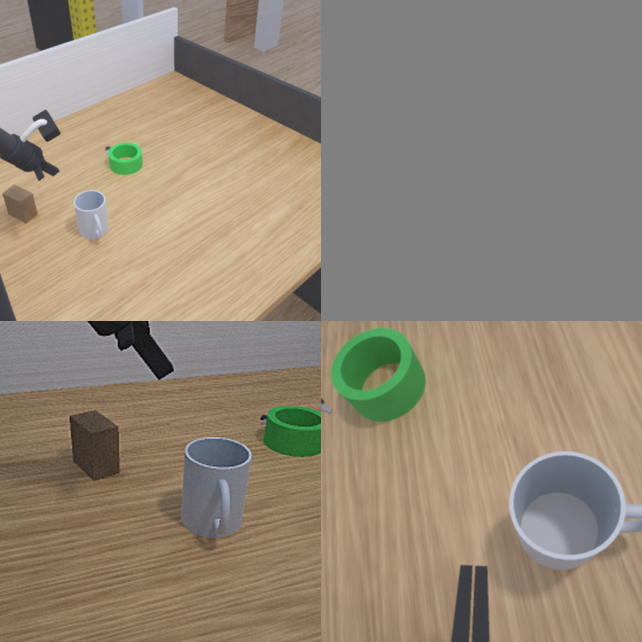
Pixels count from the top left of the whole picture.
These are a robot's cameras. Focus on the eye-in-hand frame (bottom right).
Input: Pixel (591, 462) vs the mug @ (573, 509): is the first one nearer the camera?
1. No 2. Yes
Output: 2.
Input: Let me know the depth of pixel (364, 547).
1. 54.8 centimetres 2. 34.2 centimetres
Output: 2.
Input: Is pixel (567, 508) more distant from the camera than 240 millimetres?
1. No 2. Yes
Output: 2.
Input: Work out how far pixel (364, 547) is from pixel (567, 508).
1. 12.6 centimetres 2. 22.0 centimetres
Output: 2.
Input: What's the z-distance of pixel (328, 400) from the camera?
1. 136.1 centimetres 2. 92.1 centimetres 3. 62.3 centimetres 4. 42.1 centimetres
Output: 4.
